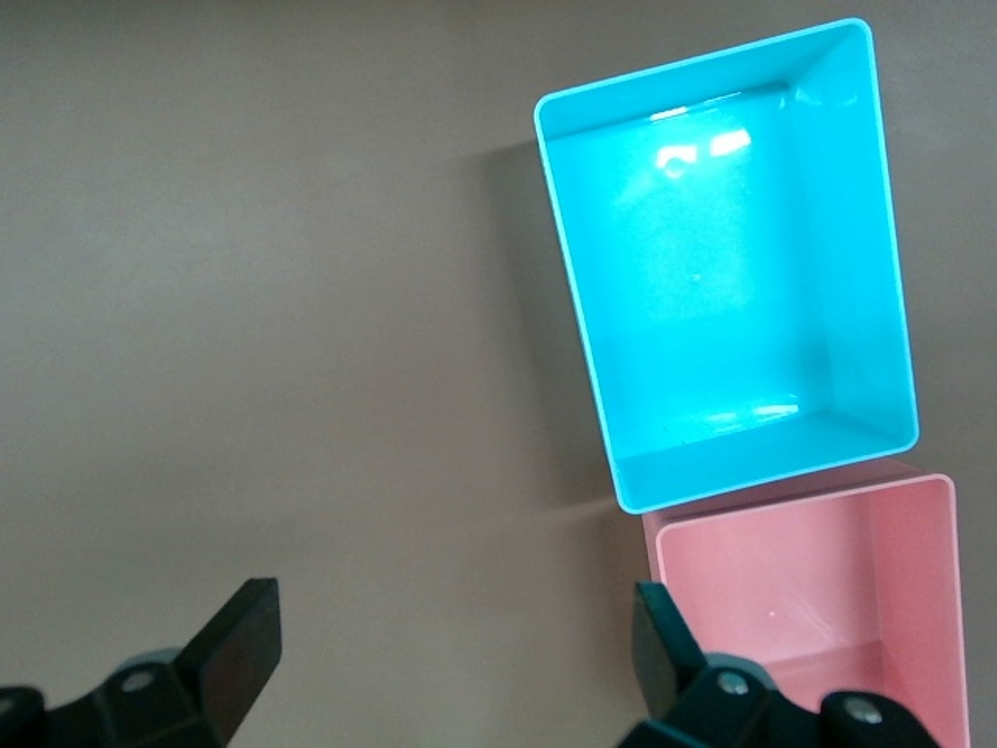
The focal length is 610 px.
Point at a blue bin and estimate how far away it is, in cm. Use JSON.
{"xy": [718, 183], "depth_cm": 52.5}
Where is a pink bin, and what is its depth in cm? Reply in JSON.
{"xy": [818, 575], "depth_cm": 59.0}
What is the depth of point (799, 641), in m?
0.603
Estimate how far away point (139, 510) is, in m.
0.571
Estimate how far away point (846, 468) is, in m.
0.506
